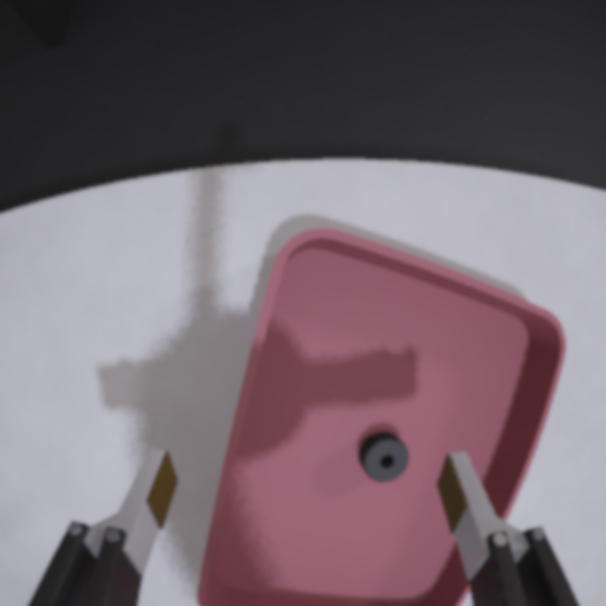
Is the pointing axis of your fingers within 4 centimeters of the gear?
no
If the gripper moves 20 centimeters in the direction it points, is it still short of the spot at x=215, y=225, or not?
no
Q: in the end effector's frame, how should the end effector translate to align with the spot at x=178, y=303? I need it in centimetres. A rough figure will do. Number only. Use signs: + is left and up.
[7, 4]
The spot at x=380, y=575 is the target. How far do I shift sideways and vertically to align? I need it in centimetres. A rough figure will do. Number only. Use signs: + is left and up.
[-5, -14]
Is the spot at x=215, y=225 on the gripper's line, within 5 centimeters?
no
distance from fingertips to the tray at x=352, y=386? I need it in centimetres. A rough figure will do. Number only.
8
